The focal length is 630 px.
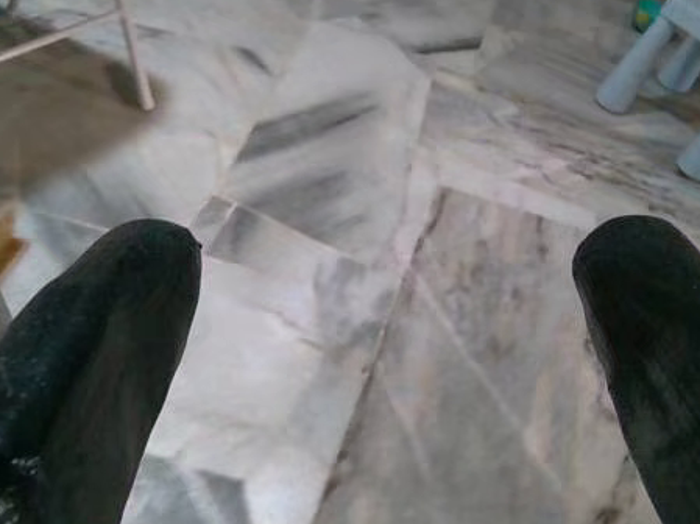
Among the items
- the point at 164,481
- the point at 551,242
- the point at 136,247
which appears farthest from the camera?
the point at 551,242

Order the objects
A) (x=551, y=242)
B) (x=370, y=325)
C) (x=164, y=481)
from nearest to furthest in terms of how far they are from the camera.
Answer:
1. (x=164, y=481)
2. (x=370, y=325)
3. (x=551, y=242)

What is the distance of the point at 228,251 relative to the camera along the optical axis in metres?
1.018

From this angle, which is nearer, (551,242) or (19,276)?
(19,276)

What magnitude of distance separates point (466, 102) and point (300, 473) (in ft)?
2.989

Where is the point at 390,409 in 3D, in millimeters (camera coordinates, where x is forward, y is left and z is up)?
(902, -57, -207)

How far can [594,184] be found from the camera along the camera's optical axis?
1301 millimetres

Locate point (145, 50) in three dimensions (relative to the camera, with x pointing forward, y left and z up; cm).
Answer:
(130.7, 43.2, 44.7)

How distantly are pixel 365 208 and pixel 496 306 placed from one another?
0.285 m

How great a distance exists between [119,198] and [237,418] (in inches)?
17.12

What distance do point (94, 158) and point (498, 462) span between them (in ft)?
2.691

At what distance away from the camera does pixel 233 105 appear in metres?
1.247

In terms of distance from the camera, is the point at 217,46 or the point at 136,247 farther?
the point at 217,46

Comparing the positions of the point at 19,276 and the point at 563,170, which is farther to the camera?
the point at 563,170

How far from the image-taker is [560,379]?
0.985 metres

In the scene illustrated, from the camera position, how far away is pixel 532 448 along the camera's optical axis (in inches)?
35.69

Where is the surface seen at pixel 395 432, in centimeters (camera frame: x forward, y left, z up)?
(88.3, -6.2, -23.5)

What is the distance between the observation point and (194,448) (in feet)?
2.691

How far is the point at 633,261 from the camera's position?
0.091 metres

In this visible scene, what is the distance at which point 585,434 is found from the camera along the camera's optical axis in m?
0.935

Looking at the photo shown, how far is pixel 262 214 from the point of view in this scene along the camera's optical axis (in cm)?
108.1

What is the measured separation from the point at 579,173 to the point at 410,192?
0.389 m

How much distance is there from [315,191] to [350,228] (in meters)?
0.102
